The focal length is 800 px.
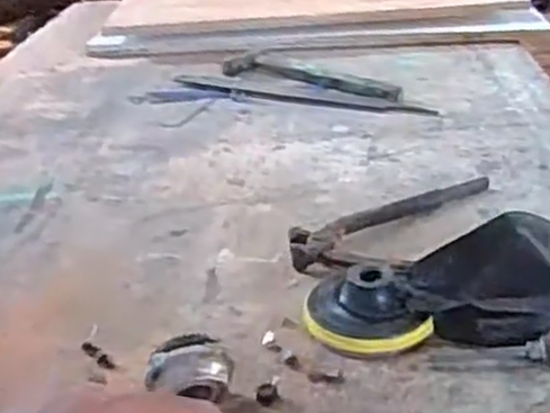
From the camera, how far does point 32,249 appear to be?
69.4 cm

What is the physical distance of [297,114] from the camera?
3.129 feet

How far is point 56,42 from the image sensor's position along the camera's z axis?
1.301 meters

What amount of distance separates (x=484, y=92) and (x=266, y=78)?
0.965ft

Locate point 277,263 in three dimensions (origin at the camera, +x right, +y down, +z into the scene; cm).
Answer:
(0.3, 4.5, 64.1)

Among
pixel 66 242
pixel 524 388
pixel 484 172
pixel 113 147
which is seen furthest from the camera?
pixel 113 147

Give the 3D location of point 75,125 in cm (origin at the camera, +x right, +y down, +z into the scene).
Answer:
(-23.4, -9.8, 96.7)

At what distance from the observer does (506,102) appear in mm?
946

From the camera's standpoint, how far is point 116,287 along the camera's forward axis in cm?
62.3

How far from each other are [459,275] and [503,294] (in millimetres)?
33

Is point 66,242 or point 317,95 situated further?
point 317,95

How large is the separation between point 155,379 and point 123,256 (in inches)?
8.24

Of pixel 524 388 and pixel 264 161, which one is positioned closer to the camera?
pixel 524 388

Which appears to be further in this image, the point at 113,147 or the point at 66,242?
the point at 113,147

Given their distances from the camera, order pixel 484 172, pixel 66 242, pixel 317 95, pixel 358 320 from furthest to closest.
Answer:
1. pixel 317 95
2. pixel 484 172
3. pixel 66 242
4. pixel 358 320

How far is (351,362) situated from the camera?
518 mm

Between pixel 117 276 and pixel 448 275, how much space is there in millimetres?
257

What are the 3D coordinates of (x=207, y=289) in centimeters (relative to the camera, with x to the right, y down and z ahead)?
(-4.9, 6.1, 61.1)

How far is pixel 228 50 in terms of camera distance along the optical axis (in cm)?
125.3

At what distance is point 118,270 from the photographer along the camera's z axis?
64.6cm

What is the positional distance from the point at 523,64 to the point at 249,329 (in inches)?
27.32

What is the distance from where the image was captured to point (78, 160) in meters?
0.868

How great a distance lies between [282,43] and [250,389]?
830 millimetres
